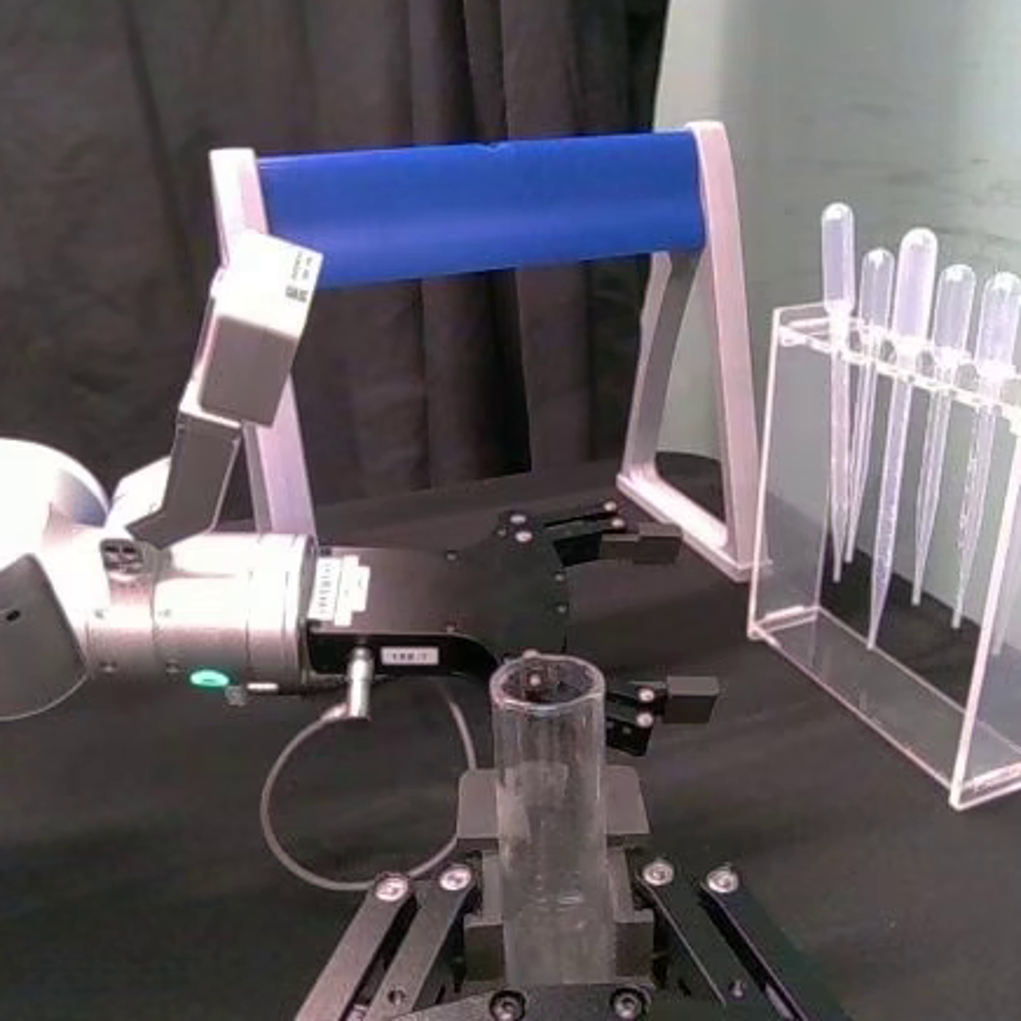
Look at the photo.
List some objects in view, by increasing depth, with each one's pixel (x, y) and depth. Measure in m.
clear plastic pipette: [956, 282], 0.377 m
clear plastic pipette: [916, 258], 0.393 m
clear plastic pipette: [876, 275], 0.419 m
clear plastic pipette: [837, 221], 0.426 m

